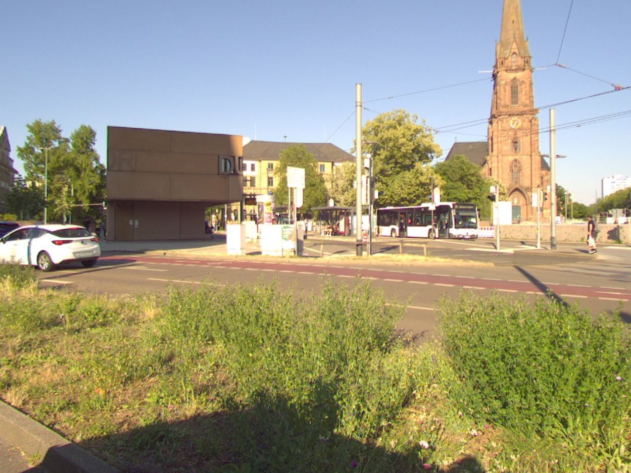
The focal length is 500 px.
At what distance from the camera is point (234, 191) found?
36.3 meters

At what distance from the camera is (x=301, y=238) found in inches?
807

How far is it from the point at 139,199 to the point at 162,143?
4.00m

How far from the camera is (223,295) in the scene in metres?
10.8

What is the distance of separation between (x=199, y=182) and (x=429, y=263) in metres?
22.1

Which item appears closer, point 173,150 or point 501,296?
point 501,296

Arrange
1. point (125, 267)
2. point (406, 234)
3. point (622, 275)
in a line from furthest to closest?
point (406, 234)
point (125, 267)
point (622, 275)

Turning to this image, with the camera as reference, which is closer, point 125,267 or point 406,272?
point 406,272

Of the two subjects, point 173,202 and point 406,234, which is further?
point 406,234

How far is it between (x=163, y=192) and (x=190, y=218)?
4.99 meters

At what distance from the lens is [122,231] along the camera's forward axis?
1456 inches

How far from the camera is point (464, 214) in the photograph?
38071 mm

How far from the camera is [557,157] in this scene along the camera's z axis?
25649mm

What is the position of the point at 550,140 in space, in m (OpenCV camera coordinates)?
(12.11, -4.81, 25.54)

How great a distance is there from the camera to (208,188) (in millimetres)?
35613

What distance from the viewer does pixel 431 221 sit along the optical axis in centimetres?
3974

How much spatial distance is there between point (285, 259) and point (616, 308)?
11903mm

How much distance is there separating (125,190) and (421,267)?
77.7 ft

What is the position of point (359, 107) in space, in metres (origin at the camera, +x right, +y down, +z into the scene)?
(1.88, -5.33, 21.05)

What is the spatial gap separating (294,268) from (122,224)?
81.6 feet

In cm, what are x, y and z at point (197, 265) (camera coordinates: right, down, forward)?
(-417, 97, 1803)

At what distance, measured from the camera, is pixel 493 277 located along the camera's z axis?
13.6 m

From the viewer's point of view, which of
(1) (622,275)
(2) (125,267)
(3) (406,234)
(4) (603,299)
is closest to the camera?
(4) (603,299)
